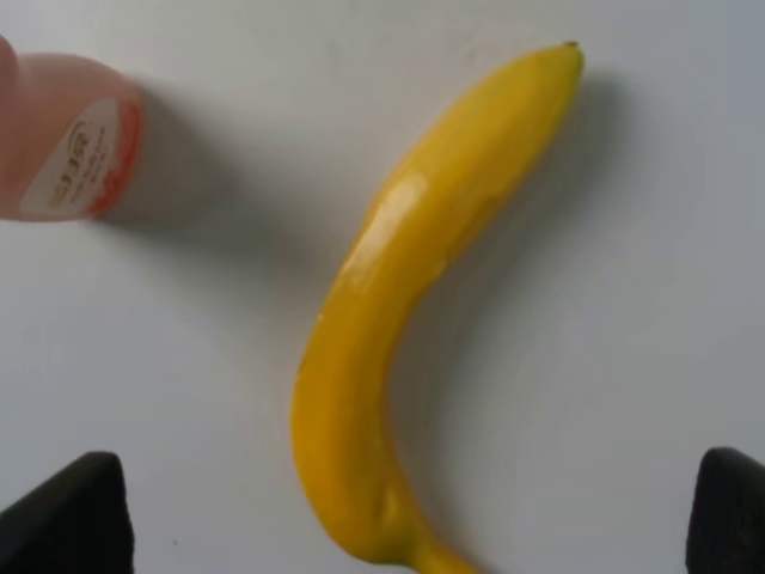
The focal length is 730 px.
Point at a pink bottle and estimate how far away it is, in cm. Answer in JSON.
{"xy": [61, 139], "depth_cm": 21.1}
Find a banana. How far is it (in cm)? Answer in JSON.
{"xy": [395, 334], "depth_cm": 25.0}
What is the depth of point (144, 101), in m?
0.27
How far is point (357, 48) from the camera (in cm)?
26.7
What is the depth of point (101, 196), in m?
0.25
